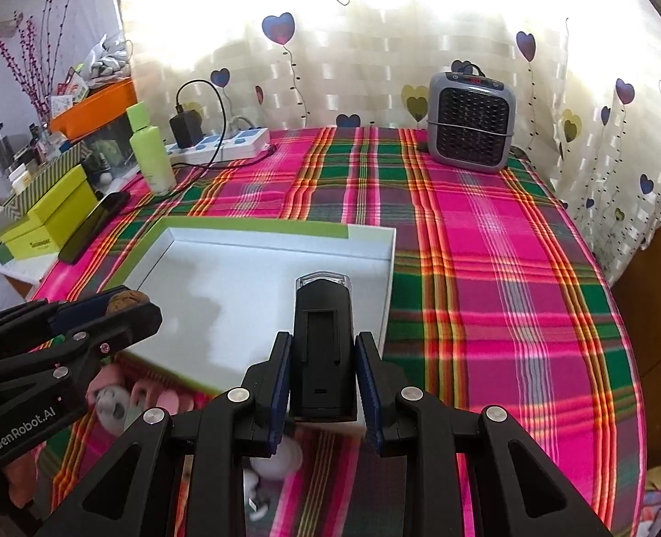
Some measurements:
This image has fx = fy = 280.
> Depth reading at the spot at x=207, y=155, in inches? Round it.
Relative to the camera, the spot at x=207, y=155 sits at a depth of 16 inches.
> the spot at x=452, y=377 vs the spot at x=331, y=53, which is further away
Of the pair the spot at x=452, y=377 and the spot at x=331, y=53, the one farther out is the spot at x=331, y=53.
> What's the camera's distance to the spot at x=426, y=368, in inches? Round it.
The spot at x=426, y=368 has a depth from the camera of 7 inches.
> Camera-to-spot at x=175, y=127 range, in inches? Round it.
From the viewpoint of this photo, the spot at x=175, y=127 is 16 inches away.
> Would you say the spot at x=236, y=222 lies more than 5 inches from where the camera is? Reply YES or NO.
YES.
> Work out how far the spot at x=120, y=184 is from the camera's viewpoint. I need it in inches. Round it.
The spot at x=120, y=184 has a depth from the camera of 18 inches.
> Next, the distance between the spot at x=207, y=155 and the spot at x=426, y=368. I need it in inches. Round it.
The spot at x=207, y=155 and the spot at x=426, y=368 are 18 inches apart.
